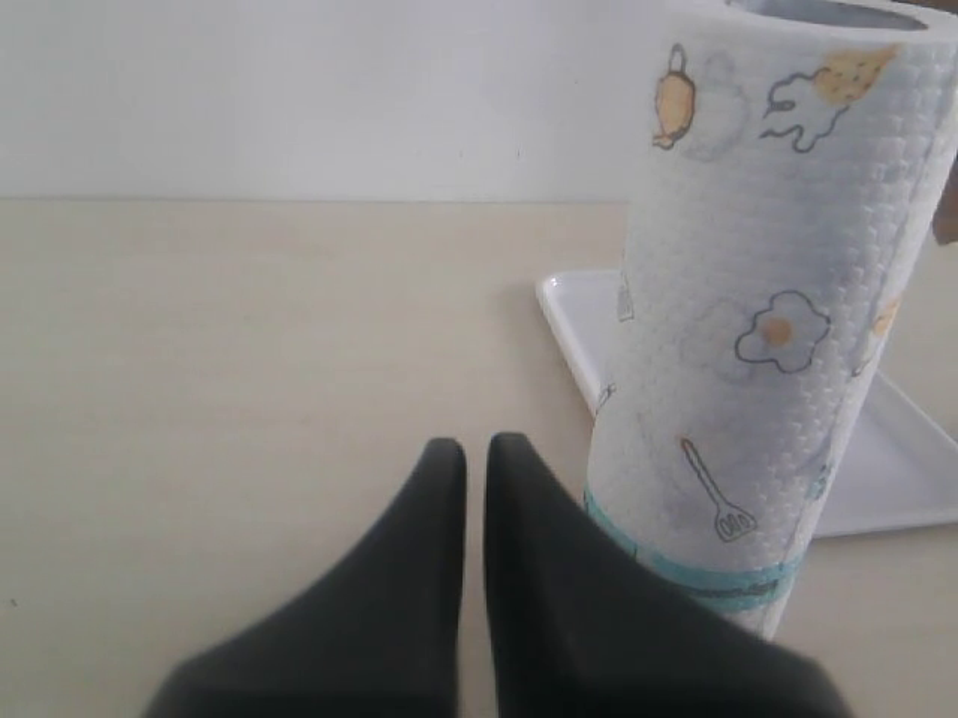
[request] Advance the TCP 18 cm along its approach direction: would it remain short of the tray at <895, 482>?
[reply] Yes
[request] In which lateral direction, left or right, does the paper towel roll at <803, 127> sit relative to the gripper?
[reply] Right
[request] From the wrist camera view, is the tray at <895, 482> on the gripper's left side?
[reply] No
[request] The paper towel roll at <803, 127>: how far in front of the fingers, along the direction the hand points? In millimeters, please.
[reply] Around 72 mm
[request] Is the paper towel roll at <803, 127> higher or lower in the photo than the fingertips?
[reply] Higher
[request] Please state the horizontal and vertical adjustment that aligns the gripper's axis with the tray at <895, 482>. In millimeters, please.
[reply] 215 mm to the right, 139 mm down
